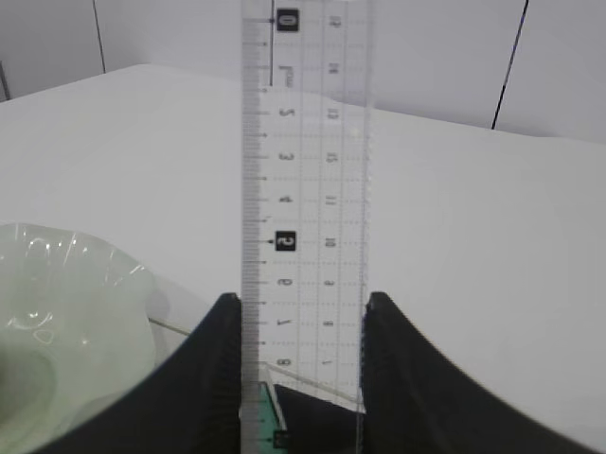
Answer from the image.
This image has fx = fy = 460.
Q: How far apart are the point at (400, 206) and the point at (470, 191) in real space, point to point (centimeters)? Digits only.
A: 9.9
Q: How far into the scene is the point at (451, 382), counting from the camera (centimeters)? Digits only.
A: 7.7
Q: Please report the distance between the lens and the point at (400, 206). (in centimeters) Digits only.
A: 50.3
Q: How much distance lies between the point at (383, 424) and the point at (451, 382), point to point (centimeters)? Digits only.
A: 2.4
